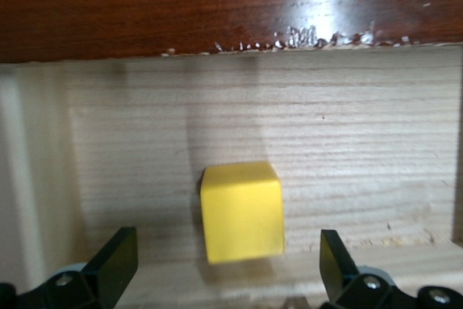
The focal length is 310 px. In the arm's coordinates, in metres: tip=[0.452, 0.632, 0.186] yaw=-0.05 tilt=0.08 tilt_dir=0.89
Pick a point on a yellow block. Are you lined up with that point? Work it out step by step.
Yellow block: pixel (239, 194)
Where the gripper would land: (231, 220)
Error right in the image: about 0.005 m
Error up in the image: about 0.015 m
Image right, in the arm's axes = (cos(yaw), sin(yaw)) = (cos(-0.05), sin(-0.05)) = (0.999, -0.050)
Image up, in the arm's axes = (-sin(yaw), cos(yaw)) = (0.050, 0.999)
Move = error right * image right + error up * image up = 0.005 * (0.999, -0.050) + 0.015 * (0.050, 0.999) = (0.006, 0.015) m
Target = tip + move = (0.452, 0.632) + (0.006, 0.015) = (0.458, 0.647) m
Distance to move = sqrt(0.006^2 + 0.015^2) = 0.016 m
Lined up (within 0.02 m)? 0.016 < 0.02, so yes
